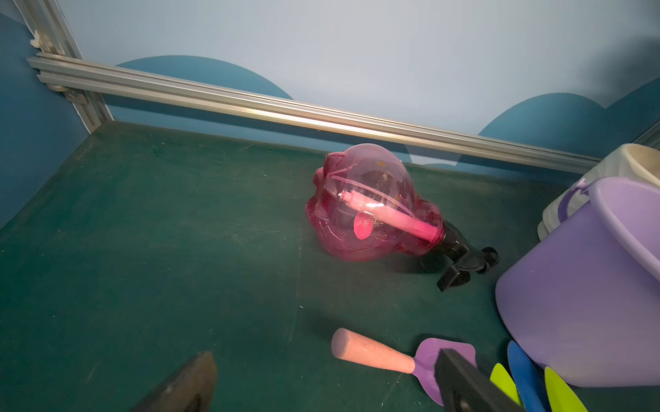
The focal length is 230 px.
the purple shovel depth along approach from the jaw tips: 73 mm
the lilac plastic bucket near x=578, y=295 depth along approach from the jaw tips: 118 mm
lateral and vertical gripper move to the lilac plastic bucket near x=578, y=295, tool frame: right 261 mm, down 80 mm
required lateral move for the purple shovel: right
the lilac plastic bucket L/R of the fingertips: right
